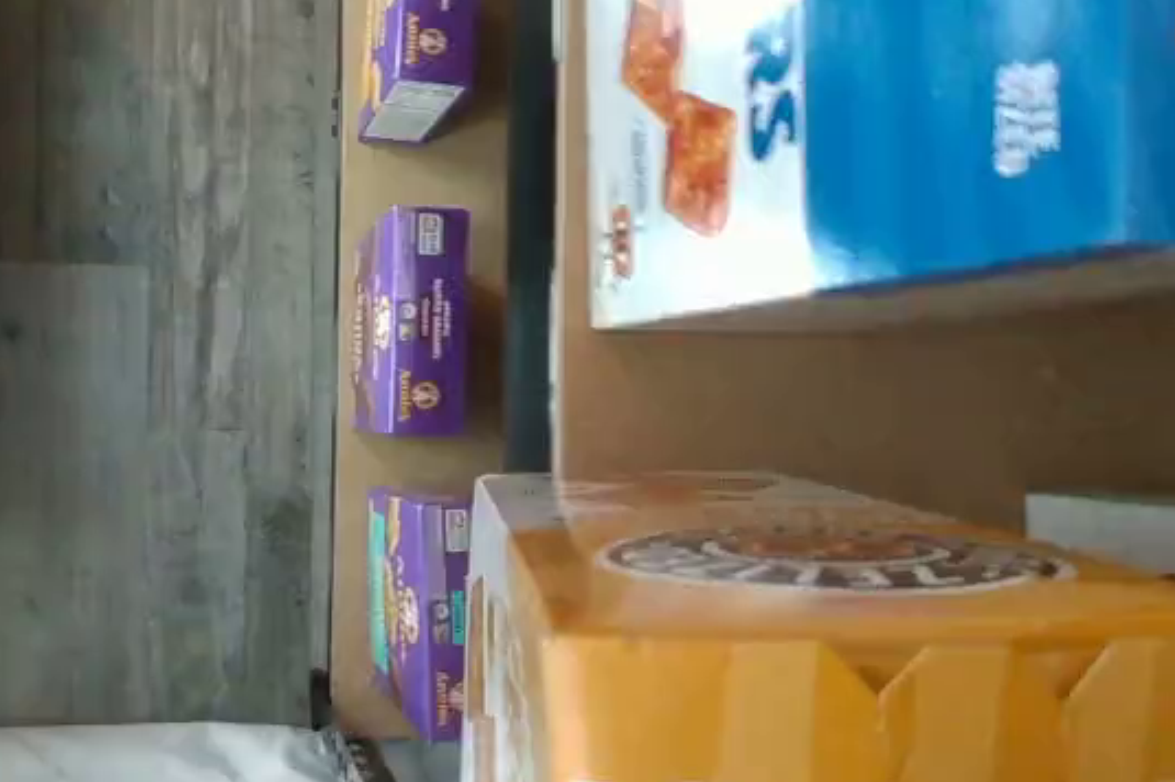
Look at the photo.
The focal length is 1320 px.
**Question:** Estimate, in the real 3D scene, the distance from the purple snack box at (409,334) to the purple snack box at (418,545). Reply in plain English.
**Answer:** About 127 mm.

